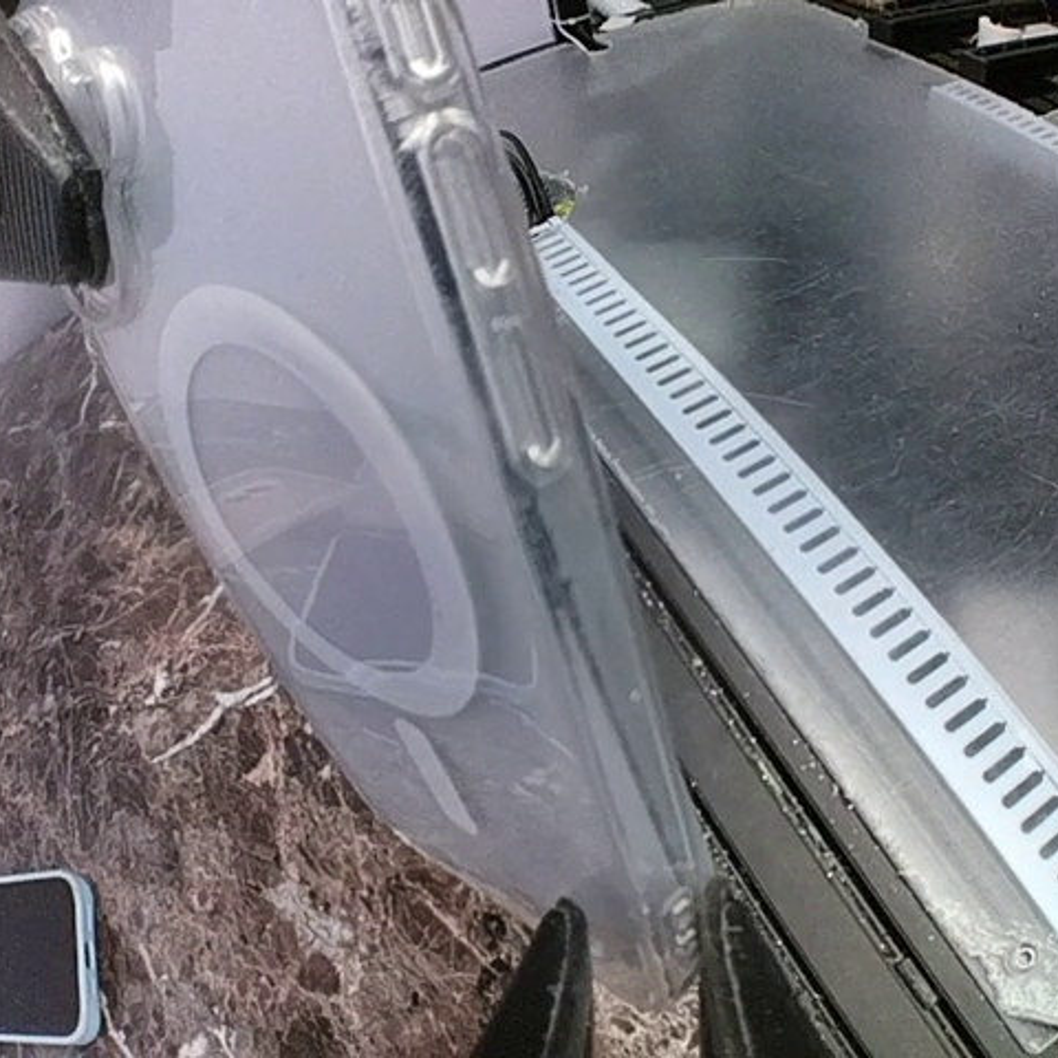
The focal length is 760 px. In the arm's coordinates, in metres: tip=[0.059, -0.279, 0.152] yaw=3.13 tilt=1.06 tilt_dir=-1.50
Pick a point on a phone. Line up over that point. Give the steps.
Phone: pixel (20, 931)
Spot straight below the gripper: (711, 977)
Error right in the picture ≈ -0.286 m
Error up in the picture ≈ -0.017 m (measured in the arm's xy plane; from this camera angle, the point appears above the landing spot)
Picture right, in the arm's axes = (cos(yaw), sin(yaw)) = (cos(3.13), sin(3.13)) = (-1.000, 0.012)
Picture up, in the arm's axes = (-sin(yaw), cos(yaw)) = (-0.012, -1.000)
Move = error right · picture right + error up · picture up = -0.286 · (-1.000, 0.012) + (-0.017) · (-0.012, -1.000) = (0.286, 0.014) m
Target = tip + move = (0.059, -0.279) + (0.286, 0.014) = (0.345, -0.265) m
Length of the move = √(0.286² + 0.014²) = 0.286 m
Lined up to begin with (within 0.02 m)? 0.286 ≥ 0.02, so no
